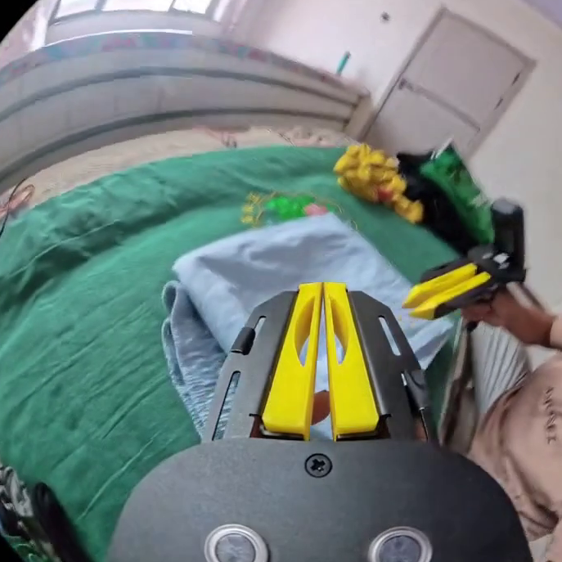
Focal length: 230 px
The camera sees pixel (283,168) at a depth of 839 mm.
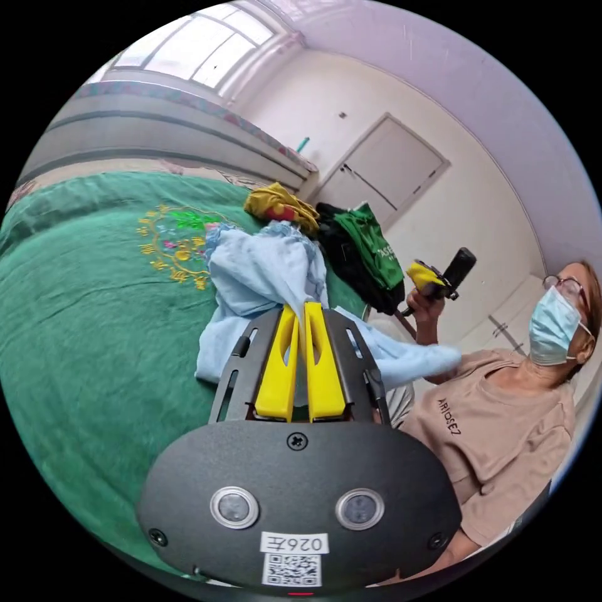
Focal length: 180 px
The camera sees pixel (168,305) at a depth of 305 mm.
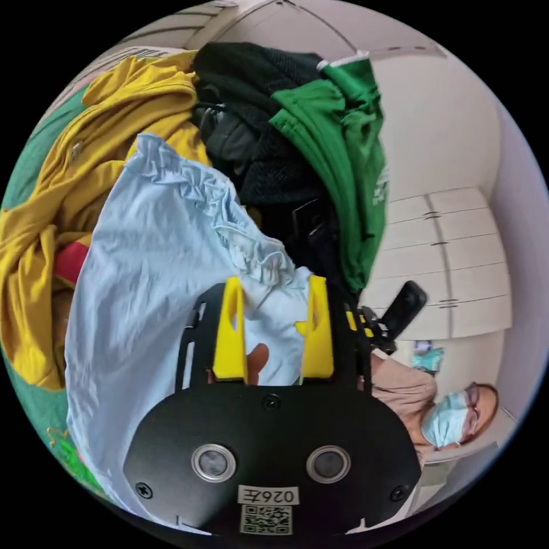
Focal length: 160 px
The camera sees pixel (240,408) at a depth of 44 mm.
